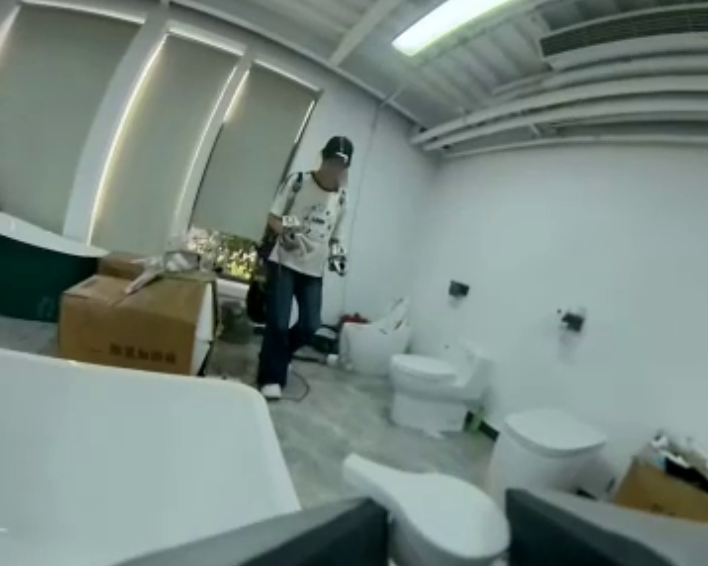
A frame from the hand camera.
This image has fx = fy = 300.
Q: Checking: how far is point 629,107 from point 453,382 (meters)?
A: 2.21 m
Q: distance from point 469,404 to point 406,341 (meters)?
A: 1.00 m
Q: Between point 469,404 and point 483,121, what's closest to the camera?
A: point 469,404
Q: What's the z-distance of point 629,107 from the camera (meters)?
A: 1.32 m
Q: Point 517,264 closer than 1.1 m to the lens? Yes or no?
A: no
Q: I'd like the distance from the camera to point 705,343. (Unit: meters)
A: 0.89 m
